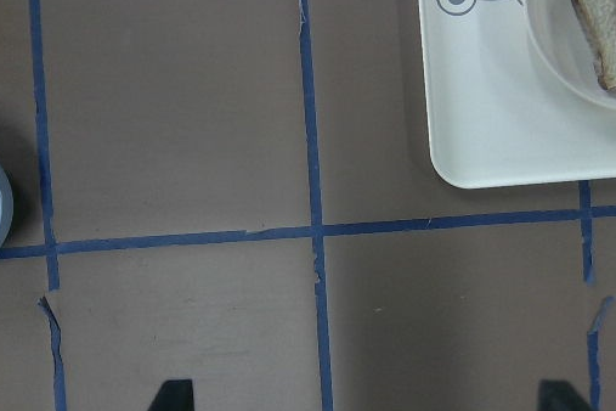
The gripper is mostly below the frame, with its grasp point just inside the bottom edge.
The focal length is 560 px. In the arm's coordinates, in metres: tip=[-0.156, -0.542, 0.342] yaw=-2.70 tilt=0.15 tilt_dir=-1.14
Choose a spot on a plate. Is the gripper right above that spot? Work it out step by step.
Plate: pixel (546, 32)
Where the gripper would land: (335, 270)
Gap right in the image ~ 0.193 m
Gap up in the image ~ 0.209 m
Image right, in the arm's axes = (cos(yaw), sin(yaw)) = (cos(-2.70), sin(-2.70)) = (-0.904, -0.427)
Image up, in the arm's axes = (-sin(yaw), cos(yaw)) = (0.427, -0.904)
Move = gap right * image right + gap up * image up = 0.193 * (-0.904, -0.427) + 0.209 * (0.427, -0.904) = (-0.085, -0.271) m
Target = tip + move = (-0.156, -0.542) + (-0.085, -0.271) = (-0.241, -0.813) m
Distance to move = sqrt((-0.085)**2 + (-0.271)**2) = 0.284 m
Lined up (within 0.02 m)? 0.284 >= 0.02, so no
